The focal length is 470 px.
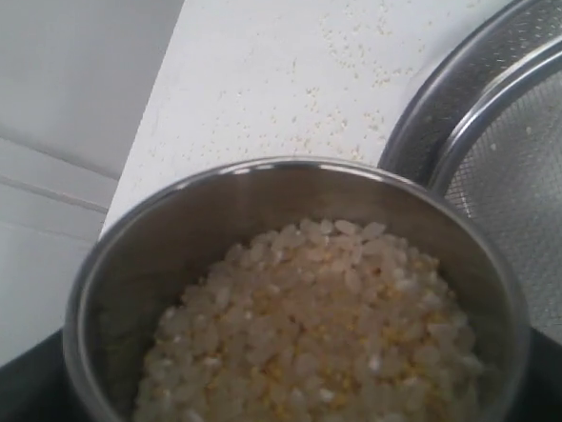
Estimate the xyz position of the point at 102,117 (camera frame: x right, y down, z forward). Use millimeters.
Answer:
(-322, -169, 848)

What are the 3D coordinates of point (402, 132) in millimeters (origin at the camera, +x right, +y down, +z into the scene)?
(49, -32, 189)

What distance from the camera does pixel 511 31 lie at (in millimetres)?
182

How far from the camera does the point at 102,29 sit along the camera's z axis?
81.7 cm

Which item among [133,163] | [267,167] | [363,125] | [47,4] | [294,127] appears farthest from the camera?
[47,4]

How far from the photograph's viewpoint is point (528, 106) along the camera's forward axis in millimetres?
207

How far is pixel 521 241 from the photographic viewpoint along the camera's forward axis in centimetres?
19.5

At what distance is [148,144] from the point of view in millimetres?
426

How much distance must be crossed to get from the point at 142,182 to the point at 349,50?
216 mm

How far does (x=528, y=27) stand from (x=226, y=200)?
0.150m

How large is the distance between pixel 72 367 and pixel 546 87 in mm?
213

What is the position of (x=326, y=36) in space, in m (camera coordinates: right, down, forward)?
(0.031, -0.120, 0.319)

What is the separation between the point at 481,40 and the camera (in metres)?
0.181

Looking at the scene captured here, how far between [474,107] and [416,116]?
0.037 m

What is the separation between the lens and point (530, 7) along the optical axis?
0.174 meters

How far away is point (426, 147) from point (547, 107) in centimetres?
5.5

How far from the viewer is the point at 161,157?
40.6cm

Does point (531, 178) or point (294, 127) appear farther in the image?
point (294, 127)

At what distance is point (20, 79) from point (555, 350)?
83.3 cm

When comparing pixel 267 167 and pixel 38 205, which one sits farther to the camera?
pixel 38 205

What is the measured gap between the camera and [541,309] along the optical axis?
0.182 metres

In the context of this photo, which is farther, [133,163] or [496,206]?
[133,163]

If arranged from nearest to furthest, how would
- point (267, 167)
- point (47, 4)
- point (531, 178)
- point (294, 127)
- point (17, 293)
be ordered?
1. point (267, 167)
2. point (531, 178)
3. point (294, 127)
4. point (47, 4)
5. point (17, 293)
